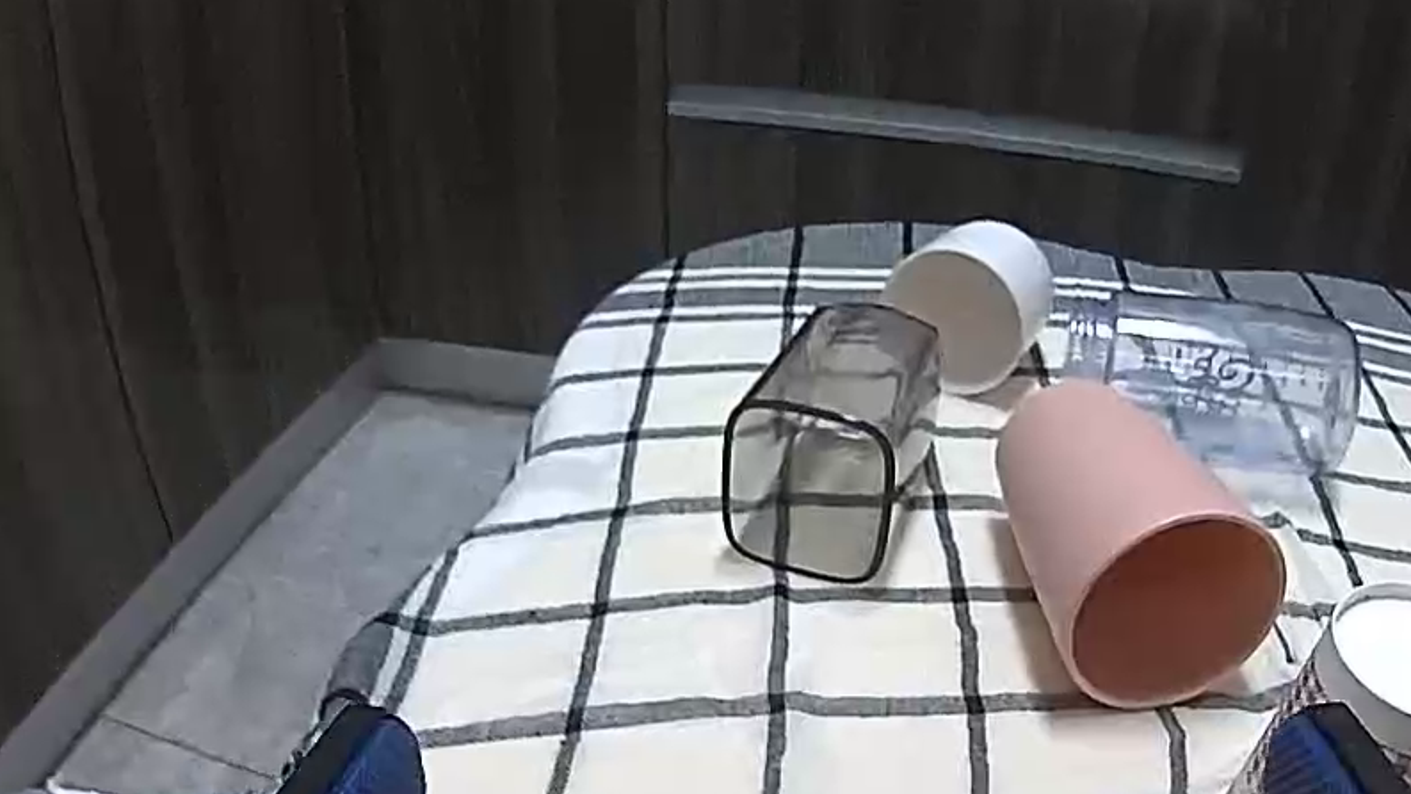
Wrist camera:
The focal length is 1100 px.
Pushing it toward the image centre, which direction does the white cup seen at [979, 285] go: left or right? left
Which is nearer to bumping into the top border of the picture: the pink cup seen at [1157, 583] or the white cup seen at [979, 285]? the white cup
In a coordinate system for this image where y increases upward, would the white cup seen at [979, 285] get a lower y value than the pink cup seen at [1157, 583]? no
